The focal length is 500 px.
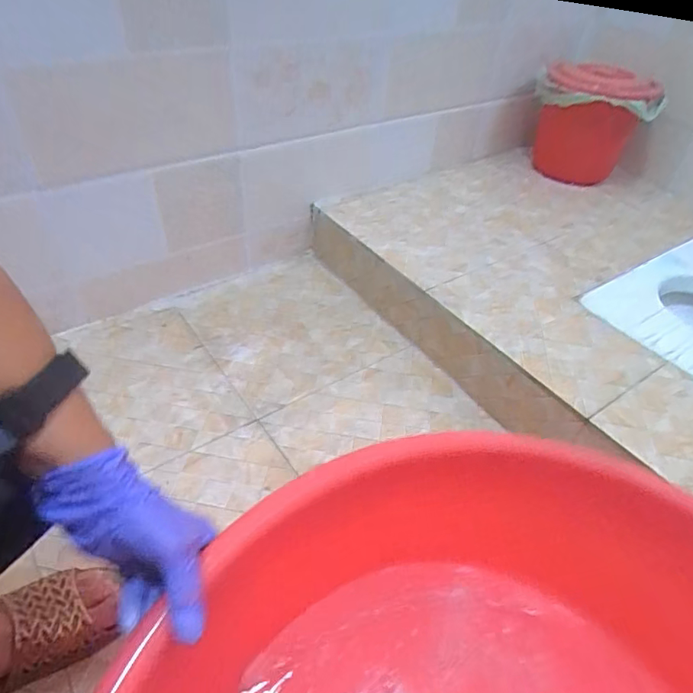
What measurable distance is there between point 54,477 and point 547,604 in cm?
48.3

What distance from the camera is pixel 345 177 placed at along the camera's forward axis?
36.68 inches

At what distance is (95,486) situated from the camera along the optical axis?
31.2 centimetres

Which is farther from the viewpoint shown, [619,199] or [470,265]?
[619,199]

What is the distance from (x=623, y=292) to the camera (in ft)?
2.571

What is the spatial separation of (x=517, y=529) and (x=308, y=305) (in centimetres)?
52.6

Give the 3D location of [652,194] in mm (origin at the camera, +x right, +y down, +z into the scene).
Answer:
(639, -318, 1038)

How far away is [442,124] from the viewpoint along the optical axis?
1.014 m

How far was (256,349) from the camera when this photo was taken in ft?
2.641

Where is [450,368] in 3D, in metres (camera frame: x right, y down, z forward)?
(0.161, 0.034, 0.770)

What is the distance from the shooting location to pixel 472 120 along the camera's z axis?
1046 mm

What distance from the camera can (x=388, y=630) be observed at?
493 millimetres

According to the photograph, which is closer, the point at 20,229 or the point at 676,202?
the point at 20,229

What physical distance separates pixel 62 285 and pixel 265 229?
0.354m

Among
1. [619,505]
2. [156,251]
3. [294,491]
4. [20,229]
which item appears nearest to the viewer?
[294,491]

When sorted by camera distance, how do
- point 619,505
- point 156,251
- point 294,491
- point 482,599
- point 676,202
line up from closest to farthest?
point 294,491
point 619,505
point 482,599
point 156,251
point 676,202

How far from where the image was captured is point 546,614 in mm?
516

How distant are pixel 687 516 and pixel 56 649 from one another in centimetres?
58.4

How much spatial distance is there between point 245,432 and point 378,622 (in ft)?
0.991

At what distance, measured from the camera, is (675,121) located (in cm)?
96.6

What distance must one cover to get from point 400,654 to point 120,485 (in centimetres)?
32.9

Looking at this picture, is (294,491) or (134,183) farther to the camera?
(134,183)

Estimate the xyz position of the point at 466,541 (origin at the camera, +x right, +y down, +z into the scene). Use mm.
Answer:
(126, 204, 519)
